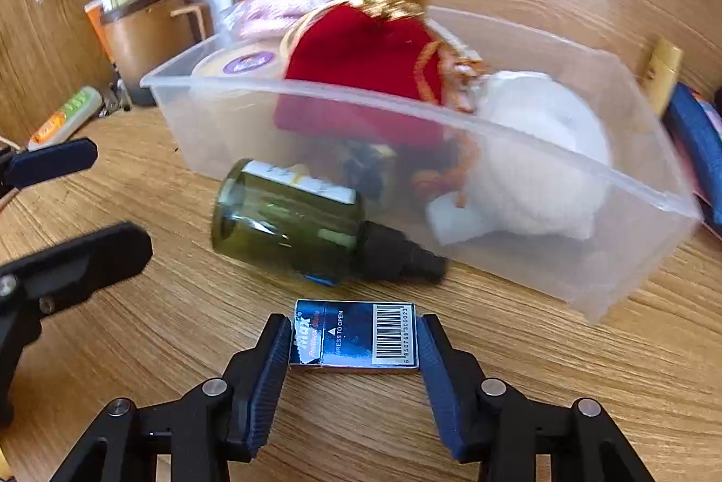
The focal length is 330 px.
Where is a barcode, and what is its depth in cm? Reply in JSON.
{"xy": [390, 335], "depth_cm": 11.9}
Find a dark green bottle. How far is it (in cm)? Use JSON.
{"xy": [297, 221], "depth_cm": 11.4}
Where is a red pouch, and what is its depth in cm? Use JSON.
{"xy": [362, 61], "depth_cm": 13.4}
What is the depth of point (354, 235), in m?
0.12
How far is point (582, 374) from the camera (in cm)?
10.9
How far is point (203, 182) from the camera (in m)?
0.19
